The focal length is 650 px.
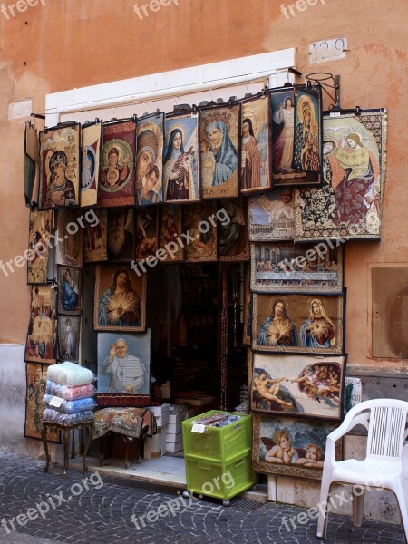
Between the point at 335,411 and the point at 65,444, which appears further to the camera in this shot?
the point at 65,444

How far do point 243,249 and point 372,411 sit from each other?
211 centimetres

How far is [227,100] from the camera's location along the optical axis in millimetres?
6516

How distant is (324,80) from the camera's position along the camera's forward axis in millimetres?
6016

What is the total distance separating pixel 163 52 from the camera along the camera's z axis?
698 centimetres

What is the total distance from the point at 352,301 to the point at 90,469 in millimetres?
3502

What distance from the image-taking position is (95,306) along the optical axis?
7625mm

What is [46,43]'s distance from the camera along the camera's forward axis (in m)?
7.89

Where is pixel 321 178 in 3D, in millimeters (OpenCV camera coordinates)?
(1046, -836, 5746)

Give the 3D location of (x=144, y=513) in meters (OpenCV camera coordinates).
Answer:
(-0.53, 2.17, 5.79)

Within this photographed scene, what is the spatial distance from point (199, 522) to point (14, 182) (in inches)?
187

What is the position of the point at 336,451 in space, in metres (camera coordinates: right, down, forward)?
(1.18, 1.59, 5.72)

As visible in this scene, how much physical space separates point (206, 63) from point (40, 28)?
2.54 m

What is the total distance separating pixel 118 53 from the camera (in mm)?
7301

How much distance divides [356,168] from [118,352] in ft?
11.6

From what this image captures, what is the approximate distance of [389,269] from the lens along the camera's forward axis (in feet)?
18.6

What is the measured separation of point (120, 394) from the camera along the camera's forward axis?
7.45 meters

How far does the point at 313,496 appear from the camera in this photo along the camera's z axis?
5887mm

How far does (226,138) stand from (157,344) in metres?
3.46

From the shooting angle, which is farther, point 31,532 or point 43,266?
point 43,266

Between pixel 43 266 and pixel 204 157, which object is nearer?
pixel 204 157
